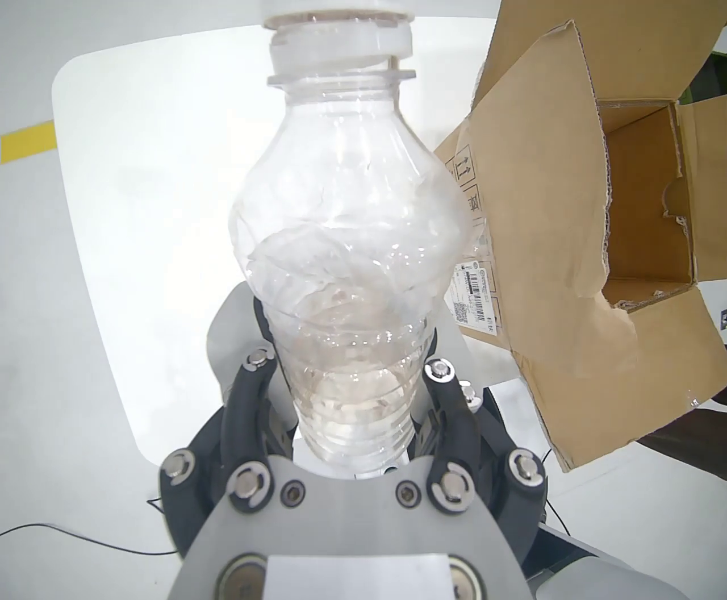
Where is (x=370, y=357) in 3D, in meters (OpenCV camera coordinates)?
(0.005, 0.017, 0.085)

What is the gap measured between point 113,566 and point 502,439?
65.56 inches

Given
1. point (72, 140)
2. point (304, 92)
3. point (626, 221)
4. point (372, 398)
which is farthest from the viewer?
point (626, 221)

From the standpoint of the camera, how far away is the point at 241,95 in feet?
1.150

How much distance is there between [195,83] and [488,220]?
408mm

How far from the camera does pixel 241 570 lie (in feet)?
0.151

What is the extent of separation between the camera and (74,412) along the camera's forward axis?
0.881 m

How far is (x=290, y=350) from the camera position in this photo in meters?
0.088

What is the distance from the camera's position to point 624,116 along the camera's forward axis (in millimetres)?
297

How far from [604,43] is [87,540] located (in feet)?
6.085

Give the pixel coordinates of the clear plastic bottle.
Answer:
[340,215]

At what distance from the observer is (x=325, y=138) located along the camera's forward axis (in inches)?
2.48

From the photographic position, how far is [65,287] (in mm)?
824

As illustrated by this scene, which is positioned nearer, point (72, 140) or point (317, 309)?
point (317, 309)

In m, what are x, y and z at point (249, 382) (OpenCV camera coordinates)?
(-0.032, 0.024, 0.083)

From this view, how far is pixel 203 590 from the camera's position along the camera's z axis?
0.143 ft

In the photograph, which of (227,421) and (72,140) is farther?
(72,140)

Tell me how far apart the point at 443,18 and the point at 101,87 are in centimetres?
50.6
